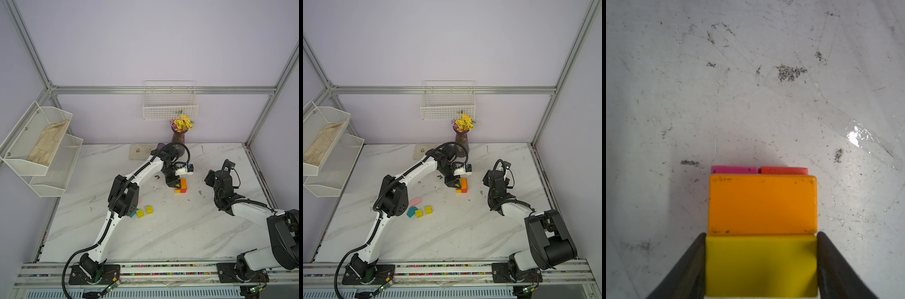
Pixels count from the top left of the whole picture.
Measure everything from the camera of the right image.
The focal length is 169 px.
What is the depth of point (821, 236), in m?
0.088
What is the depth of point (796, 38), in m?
0.159
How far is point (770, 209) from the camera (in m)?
0.088
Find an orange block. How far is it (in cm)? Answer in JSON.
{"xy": [762, 204], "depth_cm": 8.8}
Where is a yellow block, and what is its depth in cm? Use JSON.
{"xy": [760, 266], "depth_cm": 8.5}
